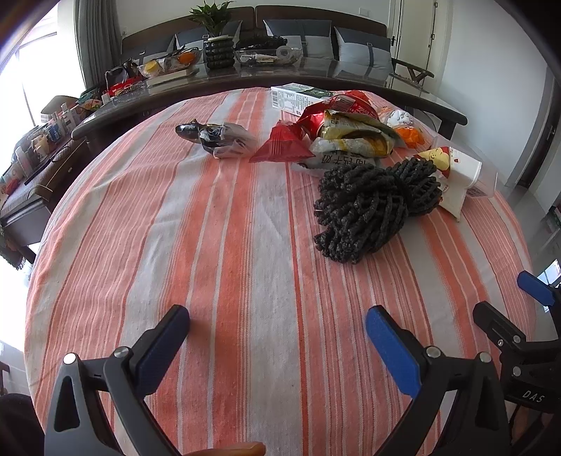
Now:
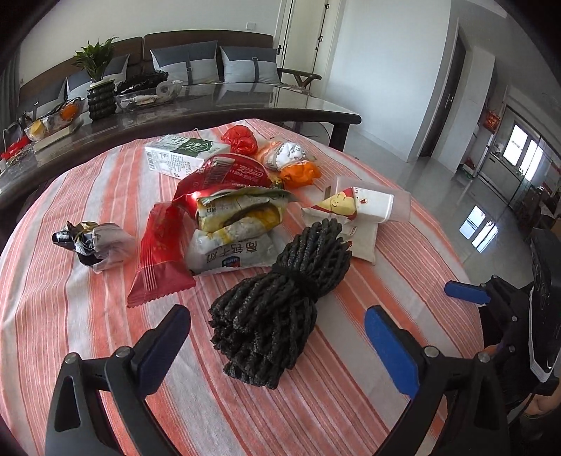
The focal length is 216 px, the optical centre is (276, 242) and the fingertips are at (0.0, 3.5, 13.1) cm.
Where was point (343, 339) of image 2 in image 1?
[421, 263]
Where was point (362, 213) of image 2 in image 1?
[454, 170]
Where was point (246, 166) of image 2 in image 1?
[364, 108]
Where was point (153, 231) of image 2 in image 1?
[284, 125]
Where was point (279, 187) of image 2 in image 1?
[390, 129]
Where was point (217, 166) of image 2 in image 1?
[340, 101]
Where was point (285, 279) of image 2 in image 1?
[388, 173]
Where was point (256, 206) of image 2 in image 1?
[370, 133]
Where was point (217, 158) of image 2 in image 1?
[341, 96]
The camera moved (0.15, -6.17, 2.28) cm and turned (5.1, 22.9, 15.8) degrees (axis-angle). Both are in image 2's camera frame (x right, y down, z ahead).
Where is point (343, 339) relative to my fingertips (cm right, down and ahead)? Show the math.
Match in image 1: (421, 263)
Lens distortion: too large to triangulate
Depth by eye ≈ 13.6 cm
Right of the camera ≈ 4.7 cm
Down from the camera ≈ 6.9 cm
From the fingertips = (right, down, depth) - fingertips = (4.7, 6.9, 13.6) - (0.0, 3.5, 13.1) = (4.7, 3.4, 0.5) cm
Between the fingers? no
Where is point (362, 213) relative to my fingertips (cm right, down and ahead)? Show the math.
Match in image 1: (454, 170)
Lens distortion: too large to triangulate
Depth by eye ≈ 17.9 cm
Right of the camera ≈ 7.5 cm
Down from the camera ≈ -2.6 cm
From the fingertips = (right, down, depth) - fingertips = (7.5, -2.6, 17.9) - (0.0, 3.5, 13.1) = (7.5, -6.1, 4.8) cm
Between the fingers? no
